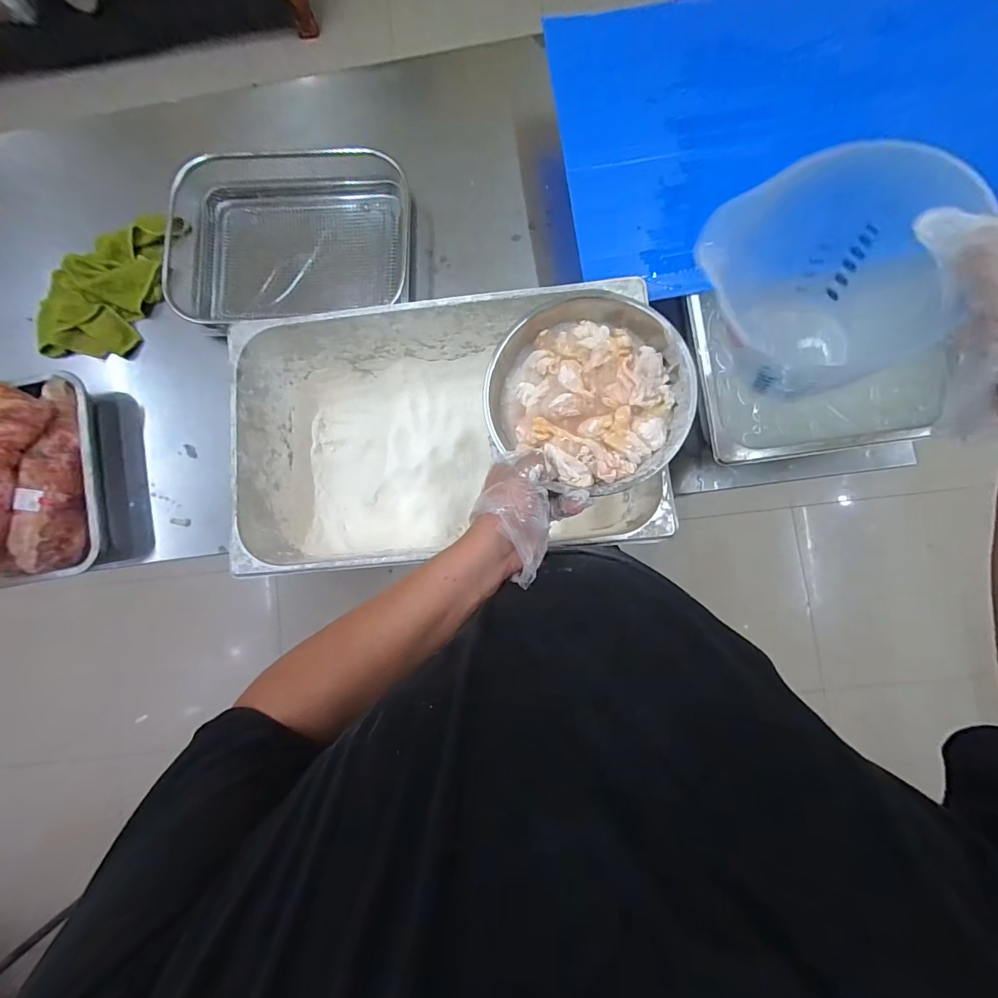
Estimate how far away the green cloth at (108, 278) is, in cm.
69.5
